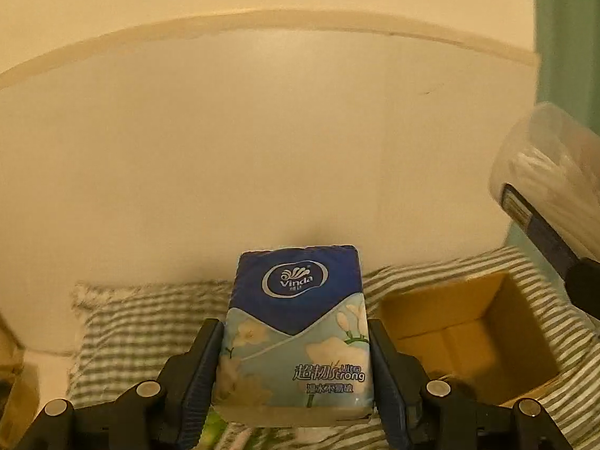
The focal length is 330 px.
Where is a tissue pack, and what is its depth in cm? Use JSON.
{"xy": [299, 331], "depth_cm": 9.5}
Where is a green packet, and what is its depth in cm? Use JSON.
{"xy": [246, 446], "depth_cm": 29.5}
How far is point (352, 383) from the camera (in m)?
0.083
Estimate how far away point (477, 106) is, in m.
0.445
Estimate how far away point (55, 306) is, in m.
0.535
